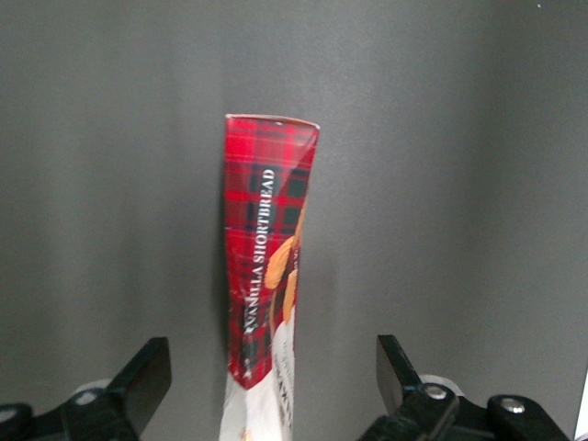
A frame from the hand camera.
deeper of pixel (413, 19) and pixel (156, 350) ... Pixel (413, 19)
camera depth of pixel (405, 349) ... 29.2 cm
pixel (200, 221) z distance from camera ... 26.5 cm
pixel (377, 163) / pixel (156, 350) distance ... 19.8 cm
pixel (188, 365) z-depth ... 28.1 cm
